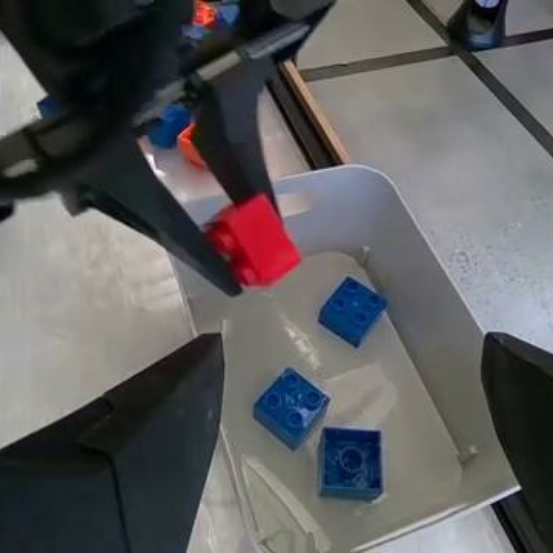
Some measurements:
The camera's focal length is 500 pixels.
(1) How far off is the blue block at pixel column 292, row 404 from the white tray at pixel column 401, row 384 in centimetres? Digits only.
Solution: 7.4
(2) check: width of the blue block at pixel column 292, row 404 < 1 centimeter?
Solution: nope
